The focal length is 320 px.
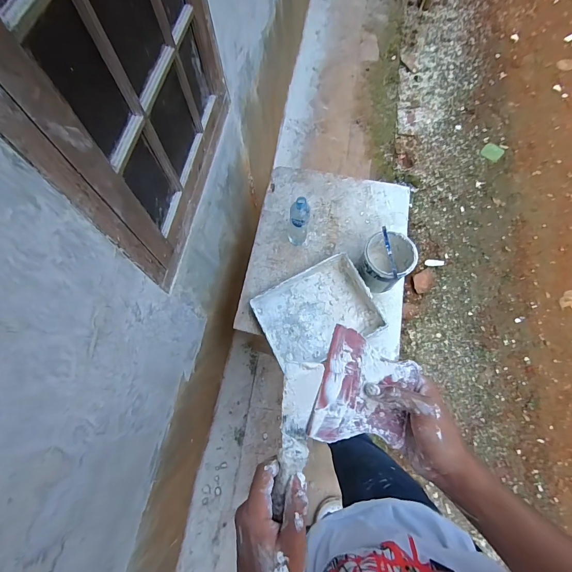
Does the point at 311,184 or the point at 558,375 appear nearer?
the point at 311,184

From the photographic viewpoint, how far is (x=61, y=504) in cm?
53.2

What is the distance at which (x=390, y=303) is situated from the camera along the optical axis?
1.080 metres

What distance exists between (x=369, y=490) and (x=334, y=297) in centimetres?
57.5

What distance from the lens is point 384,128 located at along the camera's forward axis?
2093mm

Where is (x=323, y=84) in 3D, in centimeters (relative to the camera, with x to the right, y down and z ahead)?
(26.4, -139.9, 221.1)

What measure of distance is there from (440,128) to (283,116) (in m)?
1.104

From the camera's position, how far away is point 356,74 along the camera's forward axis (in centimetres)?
226.9

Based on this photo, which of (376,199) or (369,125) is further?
(369,125)

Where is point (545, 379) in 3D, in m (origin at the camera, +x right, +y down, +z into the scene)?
(1.280, 0.461, 1.565)

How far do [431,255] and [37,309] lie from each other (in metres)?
1.844

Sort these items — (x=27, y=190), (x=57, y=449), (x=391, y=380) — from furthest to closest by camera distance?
(x=57, y=449)
(x=27, y=190)
(x=391, y=380)

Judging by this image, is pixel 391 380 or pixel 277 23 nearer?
pixel 391 380

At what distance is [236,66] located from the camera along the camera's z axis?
1104mm

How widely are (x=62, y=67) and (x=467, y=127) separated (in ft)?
8.083

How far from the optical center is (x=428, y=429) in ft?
1.035

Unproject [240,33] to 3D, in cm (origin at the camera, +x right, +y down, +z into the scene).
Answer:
(-15.6, -87.2, 110.0)

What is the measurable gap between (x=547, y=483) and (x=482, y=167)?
5.845ft

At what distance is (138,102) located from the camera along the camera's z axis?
0.605 meters

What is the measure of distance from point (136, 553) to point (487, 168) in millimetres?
2557

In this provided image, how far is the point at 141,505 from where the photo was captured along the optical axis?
2.699ft

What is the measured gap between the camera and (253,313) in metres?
1.009

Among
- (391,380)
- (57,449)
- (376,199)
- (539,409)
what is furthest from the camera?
(539,409)
